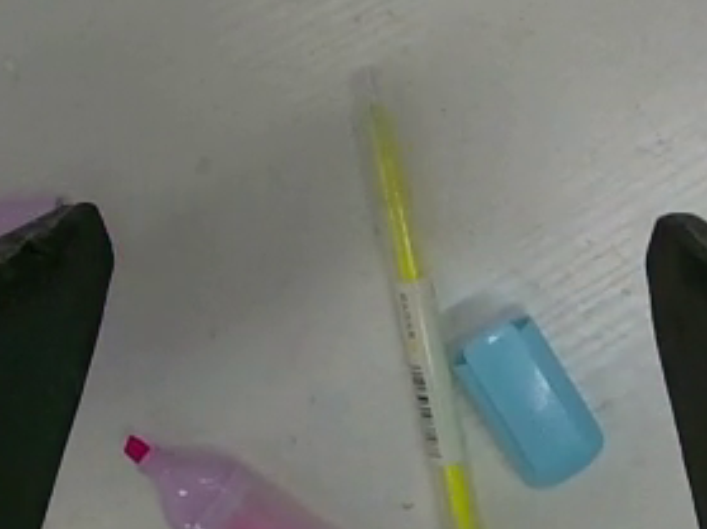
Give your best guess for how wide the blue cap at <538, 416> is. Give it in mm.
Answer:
23 mm
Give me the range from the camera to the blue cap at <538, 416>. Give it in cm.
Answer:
24.5 cm
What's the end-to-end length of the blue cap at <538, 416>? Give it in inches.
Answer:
1.7 in
